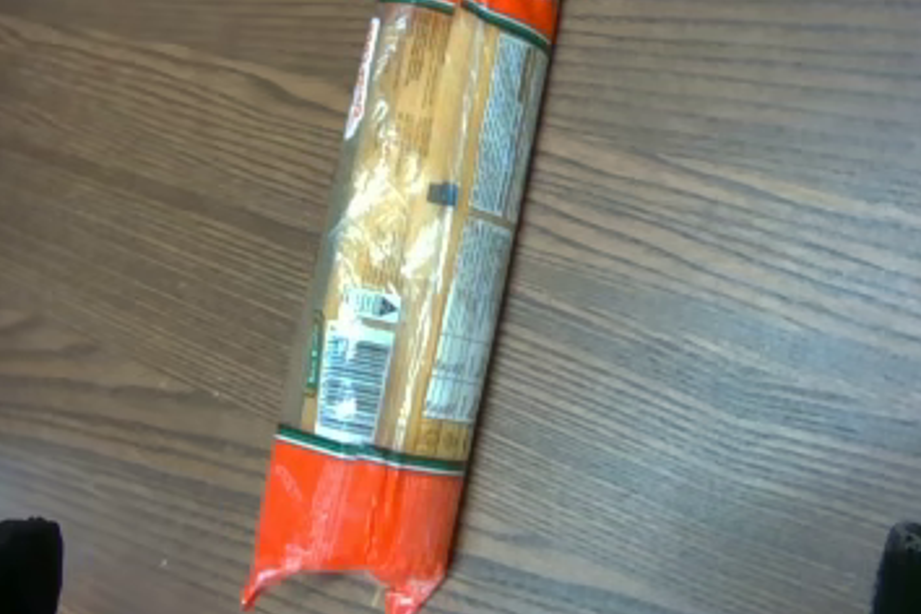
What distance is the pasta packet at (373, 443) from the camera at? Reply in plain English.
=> That's 31.8 centimeters.
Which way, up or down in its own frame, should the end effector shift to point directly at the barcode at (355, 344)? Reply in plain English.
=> For pointing at the barcode at (355, 344), the required vertical shift in gripper coordinates is down.
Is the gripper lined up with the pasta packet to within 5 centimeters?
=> No.
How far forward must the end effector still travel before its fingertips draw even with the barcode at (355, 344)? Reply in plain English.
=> Close to 20.8 centimeters.
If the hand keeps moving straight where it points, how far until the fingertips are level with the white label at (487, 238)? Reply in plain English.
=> Looks like 24.7 centimeters.
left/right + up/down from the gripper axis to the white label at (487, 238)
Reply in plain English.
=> To center the white label at (487, 238) on the tool axis, the gripper moves 0.9 centimeters to the right and 6.5 centimeters down.
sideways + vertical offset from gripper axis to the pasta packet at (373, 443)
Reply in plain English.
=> The alignment correction needed for the pasta packet at (373, 443) in the tool frame is 3.4 centimeters to the left and 12.4 centimeters down.
